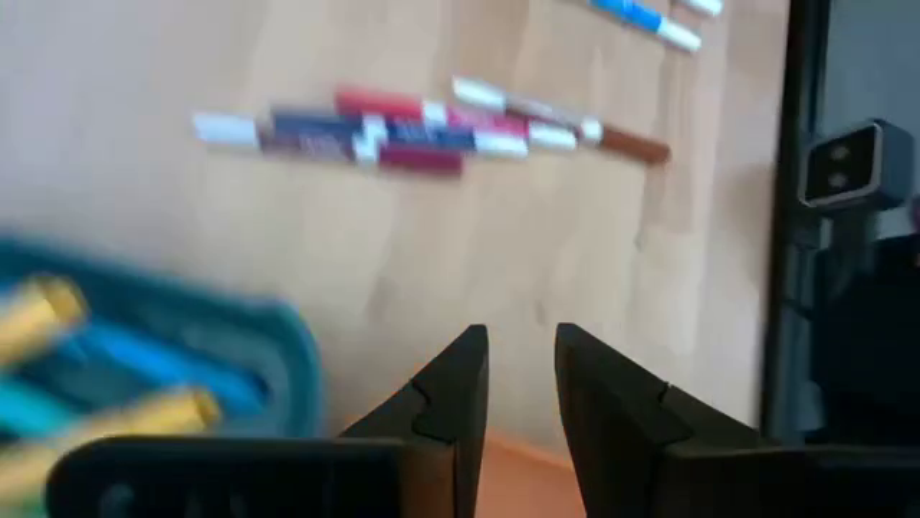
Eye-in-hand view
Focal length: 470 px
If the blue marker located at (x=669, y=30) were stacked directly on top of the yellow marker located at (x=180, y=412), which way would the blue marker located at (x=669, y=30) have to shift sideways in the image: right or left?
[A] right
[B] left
[B] left
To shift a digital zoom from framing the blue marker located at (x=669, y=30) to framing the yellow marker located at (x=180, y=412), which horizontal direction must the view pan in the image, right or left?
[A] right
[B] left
[B] left
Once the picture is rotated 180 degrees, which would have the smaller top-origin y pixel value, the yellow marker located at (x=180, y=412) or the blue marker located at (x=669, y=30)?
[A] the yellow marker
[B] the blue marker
[A] the yellow marker
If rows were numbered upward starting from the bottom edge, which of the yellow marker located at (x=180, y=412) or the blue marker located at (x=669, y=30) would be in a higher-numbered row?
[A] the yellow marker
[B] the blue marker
[B] the blue marker
